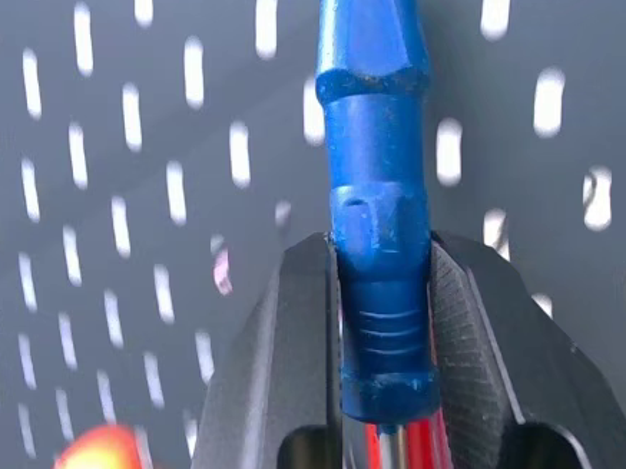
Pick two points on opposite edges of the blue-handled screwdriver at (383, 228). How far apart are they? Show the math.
True span ≈ 1.6 cm
Opposite edges: (332, 230), (428, 228)
Span in pixels = √((428 − 332)² + (230 − 228)²) = 96 px
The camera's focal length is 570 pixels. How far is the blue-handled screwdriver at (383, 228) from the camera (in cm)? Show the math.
Distance = focal length × true span ÷ span in pixels = 570 × 1.6 ÷ 96 = 9.5 cm
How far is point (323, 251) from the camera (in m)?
0.087
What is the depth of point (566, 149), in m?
0.116
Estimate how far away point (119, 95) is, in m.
0.152
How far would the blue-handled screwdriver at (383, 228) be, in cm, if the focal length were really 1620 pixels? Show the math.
Distance = focal length × true span ÷ span in pixels = 1620 × 1.6 ÷ 96 = 27.0 cm
